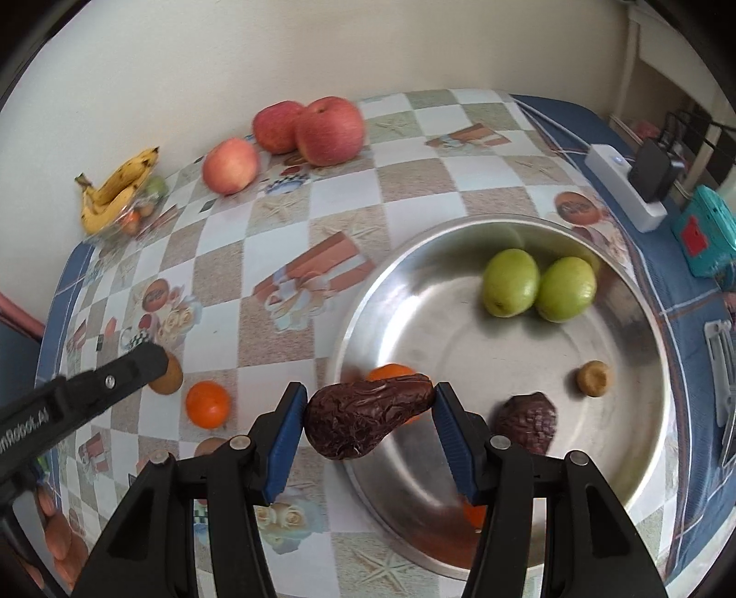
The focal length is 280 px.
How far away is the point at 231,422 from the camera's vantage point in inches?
7.23

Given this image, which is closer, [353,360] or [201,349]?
[353,360]

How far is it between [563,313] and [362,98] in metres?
0.385

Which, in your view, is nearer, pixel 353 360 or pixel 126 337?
pixel 353 360

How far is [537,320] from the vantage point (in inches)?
6.75

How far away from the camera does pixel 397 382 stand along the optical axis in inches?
4.35

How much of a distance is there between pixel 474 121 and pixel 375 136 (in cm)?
12.8

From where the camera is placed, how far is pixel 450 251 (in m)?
0.181

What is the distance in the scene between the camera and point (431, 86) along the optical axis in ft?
1.015

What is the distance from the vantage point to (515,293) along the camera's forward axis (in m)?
0.152

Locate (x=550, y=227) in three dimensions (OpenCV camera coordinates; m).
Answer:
(0.131, -0.063, 0.162)

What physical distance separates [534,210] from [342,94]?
31.9 cm

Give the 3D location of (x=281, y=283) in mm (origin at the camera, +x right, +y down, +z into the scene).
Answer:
(-68, -27, 219)

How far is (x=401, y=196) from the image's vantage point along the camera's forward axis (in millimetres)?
224

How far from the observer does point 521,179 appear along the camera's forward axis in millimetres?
209

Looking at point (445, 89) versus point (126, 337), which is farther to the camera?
point (445, 89)

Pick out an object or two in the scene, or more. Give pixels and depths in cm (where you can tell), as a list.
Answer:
- steel bowl [644, 331]
- wrinkled avocado [368, 421]: 9.9 cm

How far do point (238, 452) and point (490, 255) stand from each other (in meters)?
0.187
